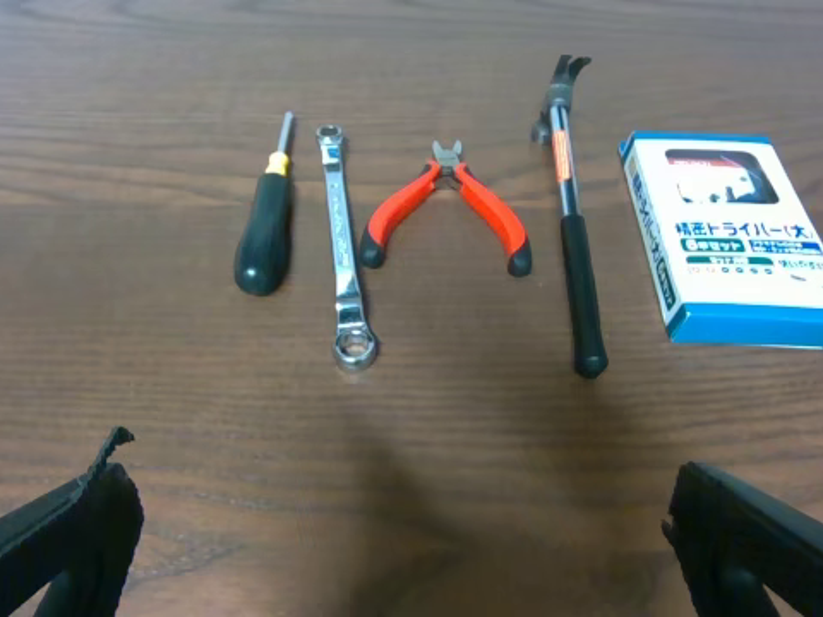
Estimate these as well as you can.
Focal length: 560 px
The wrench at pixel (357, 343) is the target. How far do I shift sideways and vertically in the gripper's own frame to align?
The in-plane displacement from the gripper axis to the wrench at pixel (357, 343) amounts to 2.0 centimeters to the left and 4.7 centimeters down.

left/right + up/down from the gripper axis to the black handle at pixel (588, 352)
The gripper should go 8.0 centimeters to the right and 4.6 centimeters down.

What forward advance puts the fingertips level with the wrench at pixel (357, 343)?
14.7 centimeters more.

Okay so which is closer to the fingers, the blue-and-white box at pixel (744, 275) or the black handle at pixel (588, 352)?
It's the black handle.

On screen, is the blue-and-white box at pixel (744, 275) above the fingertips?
Yes.

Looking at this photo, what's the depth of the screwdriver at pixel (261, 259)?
That's 26.1 centimeters.

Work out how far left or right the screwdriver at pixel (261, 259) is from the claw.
6.6 centimeters to the left.

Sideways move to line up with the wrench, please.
About 2.0 centimeters to the left, I think.

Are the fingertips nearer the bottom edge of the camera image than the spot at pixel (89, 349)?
Yes.

